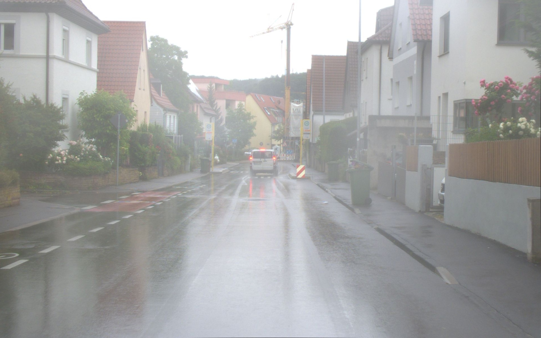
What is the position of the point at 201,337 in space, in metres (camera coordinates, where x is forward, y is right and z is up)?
(7.91, -0.55, -1.40)

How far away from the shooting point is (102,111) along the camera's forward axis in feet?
136

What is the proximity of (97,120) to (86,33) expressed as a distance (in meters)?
4.14

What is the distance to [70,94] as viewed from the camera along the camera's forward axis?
130 ft

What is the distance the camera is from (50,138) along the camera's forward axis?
3634cm

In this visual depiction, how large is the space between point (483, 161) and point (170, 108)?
5817 cm

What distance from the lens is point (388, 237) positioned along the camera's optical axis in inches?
709

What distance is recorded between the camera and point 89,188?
36.2 meters

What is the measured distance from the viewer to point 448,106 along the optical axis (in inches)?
1308

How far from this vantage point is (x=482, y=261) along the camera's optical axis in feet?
41.9

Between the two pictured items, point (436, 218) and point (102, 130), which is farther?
point (102, 130)

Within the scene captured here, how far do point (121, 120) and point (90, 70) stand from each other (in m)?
4.56

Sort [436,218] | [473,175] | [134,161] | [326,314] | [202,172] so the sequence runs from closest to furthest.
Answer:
[326,314] < [473,175] < [436,218] < [134,161] < [202,172]

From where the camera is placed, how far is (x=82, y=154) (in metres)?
37.5

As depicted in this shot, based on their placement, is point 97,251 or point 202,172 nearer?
point 97,251

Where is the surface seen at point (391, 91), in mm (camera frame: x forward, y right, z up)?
(57401, 7326, 4397)

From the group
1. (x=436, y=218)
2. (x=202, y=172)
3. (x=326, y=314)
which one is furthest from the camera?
(x=202, y=172)

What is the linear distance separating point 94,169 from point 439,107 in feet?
47.0

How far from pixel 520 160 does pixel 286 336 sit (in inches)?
282

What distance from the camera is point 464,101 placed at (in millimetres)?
29838

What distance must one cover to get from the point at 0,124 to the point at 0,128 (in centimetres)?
11

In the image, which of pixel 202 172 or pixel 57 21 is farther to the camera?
pixel 202 172

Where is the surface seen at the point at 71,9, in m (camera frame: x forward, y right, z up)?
(38.02, -7.77, 6.10)
